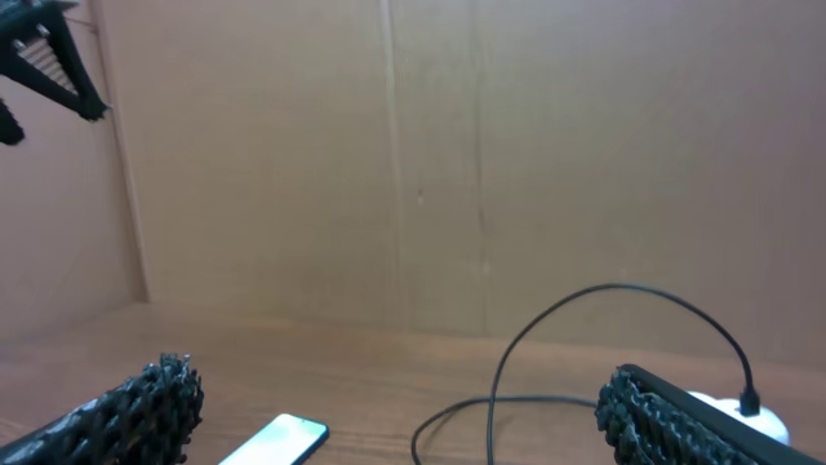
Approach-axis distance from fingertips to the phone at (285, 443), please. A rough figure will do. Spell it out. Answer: Twenty-four centimetres
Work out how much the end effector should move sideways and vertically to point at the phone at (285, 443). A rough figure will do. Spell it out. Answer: Left by thirteen centimetres, down by thirty-two centimetres
